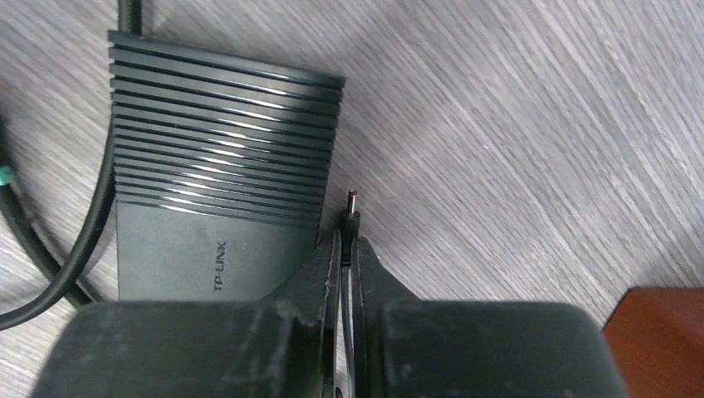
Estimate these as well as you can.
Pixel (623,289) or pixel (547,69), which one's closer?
The nearer to the camera, of pixel (547,69) and pixel (623,289), is pixel (547,69).
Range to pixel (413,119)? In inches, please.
From the viewpoint of this photo, pixel (413,119) is 5.4 inches away.
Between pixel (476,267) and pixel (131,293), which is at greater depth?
In terms of distance to the camera, between pixel (476,267) and pixel (131,293) the larger belongs to pixel (476,267).
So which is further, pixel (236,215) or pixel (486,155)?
In this photo, of pixel (236,215) and pixel (486,155), the more distant one is pixel (486,155).
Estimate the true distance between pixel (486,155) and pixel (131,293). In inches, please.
A straight line from pixel (486,155) to pixel (131,293) would be 5.7 inches long.
